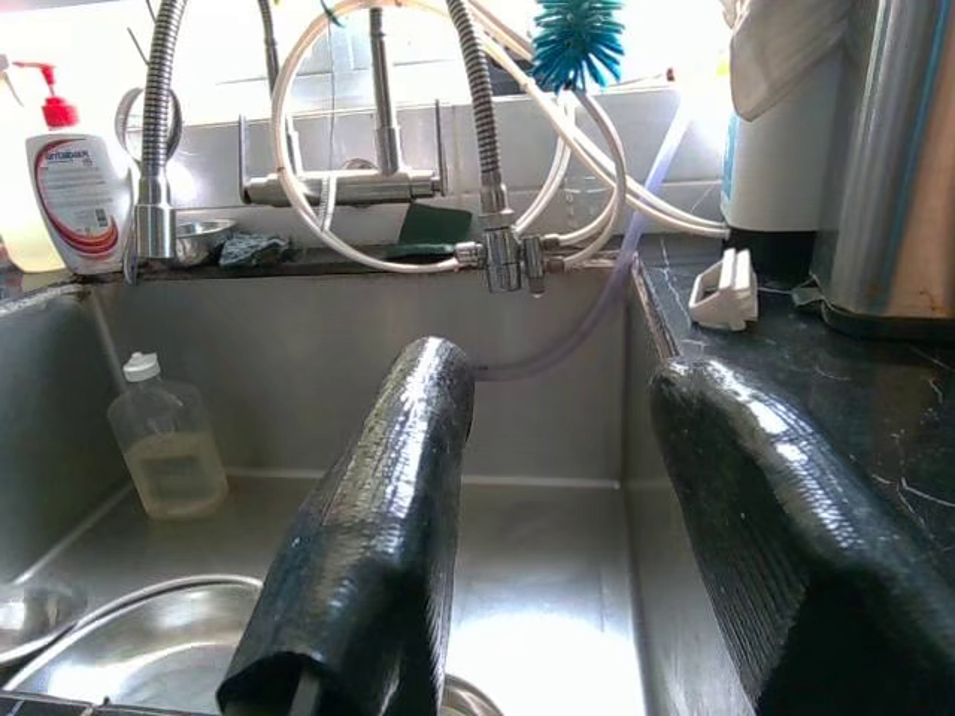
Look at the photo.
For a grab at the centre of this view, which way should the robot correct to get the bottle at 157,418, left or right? left
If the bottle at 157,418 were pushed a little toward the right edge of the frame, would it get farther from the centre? no
